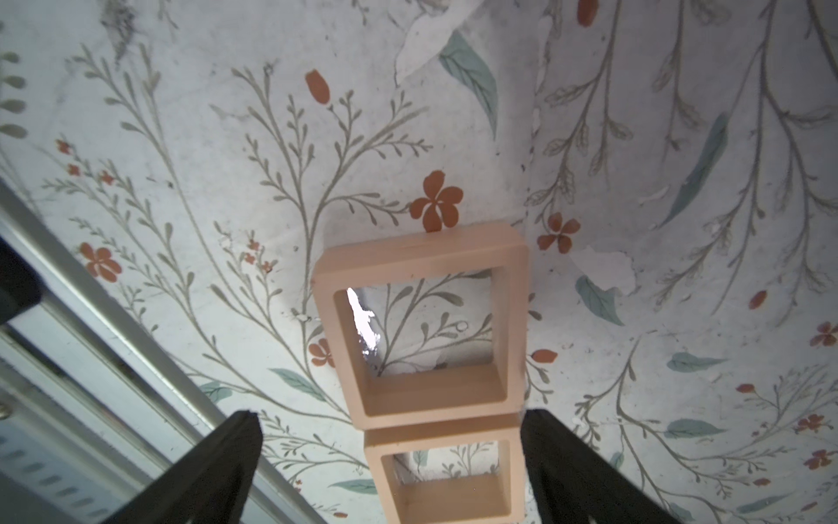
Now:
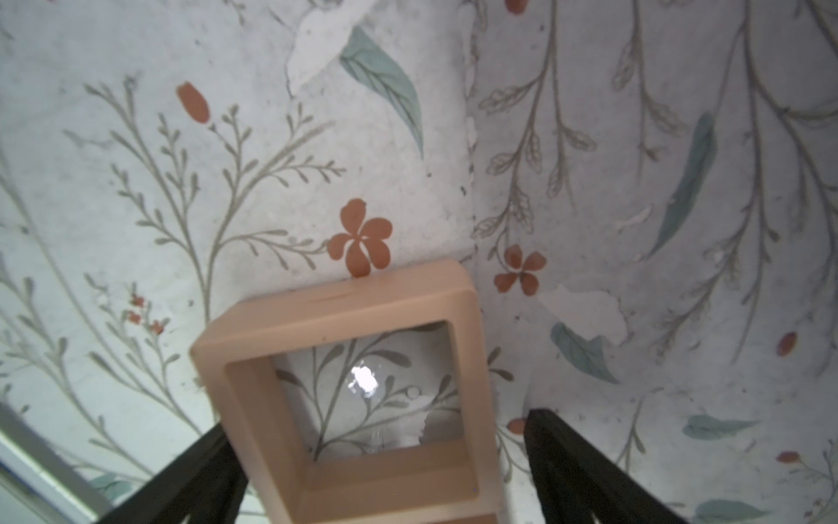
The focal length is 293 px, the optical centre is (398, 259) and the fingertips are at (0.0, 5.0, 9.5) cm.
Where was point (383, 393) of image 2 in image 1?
[438, 326]
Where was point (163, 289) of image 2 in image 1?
[275, 237]
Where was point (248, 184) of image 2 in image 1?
[353, 155]
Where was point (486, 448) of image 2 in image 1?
[517, 366]
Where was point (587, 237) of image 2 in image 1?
[615, 208]
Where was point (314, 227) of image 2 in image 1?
[401, 192]
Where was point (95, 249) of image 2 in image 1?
[225, 202]
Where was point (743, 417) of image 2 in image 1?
[715, 355]
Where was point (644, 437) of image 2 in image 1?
[636, 368]
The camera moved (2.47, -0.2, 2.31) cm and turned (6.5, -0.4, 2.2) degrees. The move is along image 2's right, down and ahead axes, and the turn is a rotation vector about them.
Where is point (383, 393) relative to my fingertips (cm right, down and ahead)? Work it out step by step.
In image 1: (438, 326)
Lens distortion: small
Without the rotation = (438, 326) rotated by (-6.5, 0.4, -2.2) degrees = (445, 360)
Parallax in x = 445 - 383 = 62 px
Pixels from centre = 445 - 398 = 47 px
Depth = (focal length * move right - pixels from centre * move ahead) / parallax = (293 * 2.47 - 47 * 2.31) / 62 = (723.71 - 108.57) / 62 = 615.14 / 62 = 9.9 cm
Right of the camera ~ -0.5 cm
Down from the camera ~ 4.3 cm
From the fingertips = (right, down, depth) - fingertips = (-0.5, 4.3, 9.9) - (0.0, 5.0, 9.5) = (-0.5, -0.7, 0.4) cm
If I closed now, would that point be between the fingertips? maybe
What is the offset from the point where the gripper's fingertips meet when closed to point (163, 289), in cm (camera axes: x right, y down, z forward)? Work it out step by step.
In image 1: (275, 237)
Lens distortion: small
Without the rotation = (275, 237) rotated by (-6.5, 0.4, -2.2) degrees = (277, 275)
Parallax in x = 277 - 163 = 114 px
Pixels from centre = 277 - 398 = -121 px
Depth = (focal length * move right - pixels from centre * move ahead) / parallax = (293 * 2.47 - (-121) * 2.31) / 114 = (723.71 - (-279.51)) / 114 = 1003.22 / 114 = 8.8 cm
Right of the camera = (x - centre x) * depth / focal length = (163 - 398) * 8.8 / 293 = -7.1 cm
Down from the camera = (y - centre y) * depth / focal length = (289 - 259) * 8.8 / 293 = 0.9 cm
From the fingertips = (right, down, depth) - fingertips = (-7.1, 0.9, 8.8) - (0.0, 5.0, 9.5) = (-7.1, -4.1, -0.7) cm
If I closed now, would that point be between the fingertips? no
